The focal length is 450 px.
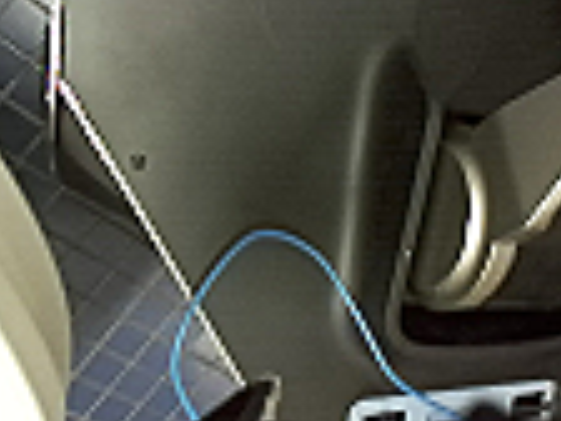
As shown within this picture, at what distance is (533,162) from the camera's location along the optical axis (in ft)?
0.762

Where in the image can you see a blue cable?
[313, 253]

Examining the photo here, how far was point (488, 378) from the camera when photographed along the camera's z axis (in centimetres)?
38.8

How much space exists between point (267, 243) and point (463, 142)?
0.146 meters

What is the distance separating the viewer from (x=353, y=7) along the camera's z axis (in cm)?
30.6

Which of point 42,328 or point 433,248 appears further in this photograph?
point 433,248

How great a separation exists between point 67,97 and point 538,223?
273 mm

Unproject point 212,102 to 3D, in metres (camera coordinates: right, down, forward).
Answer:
(-0.042, -0.068, 0.294)

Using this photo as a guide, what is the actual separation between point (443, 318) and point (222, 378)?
1.427ft

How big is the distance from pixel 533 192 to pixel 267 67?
180 mm

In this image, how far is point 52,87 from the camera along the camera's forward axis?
270 mm

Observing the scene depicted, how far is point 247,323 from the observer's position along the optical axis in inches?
12.60

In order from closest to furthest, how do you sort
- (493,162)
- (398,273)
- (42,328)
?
(42,328)
(493,162)
(398,273)

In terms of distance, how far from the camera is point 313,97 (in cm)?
30.8

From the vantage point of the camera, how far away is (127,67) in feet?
0.917

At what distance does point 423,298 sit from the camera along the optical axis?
1.008 feet

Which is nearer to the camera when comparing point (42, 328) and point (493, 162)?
point (42, 328)

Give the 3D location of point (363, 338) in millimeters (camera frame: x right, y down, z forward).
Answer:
(65, 101, 346)
